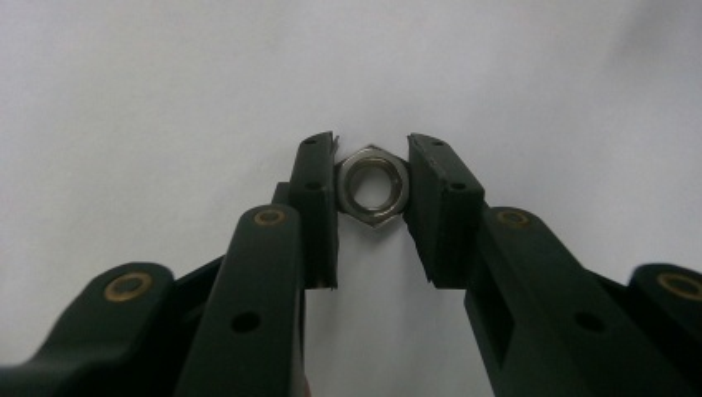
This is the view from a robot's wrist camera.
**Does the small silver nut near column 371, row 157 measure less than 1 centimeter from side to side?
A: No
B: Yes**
A

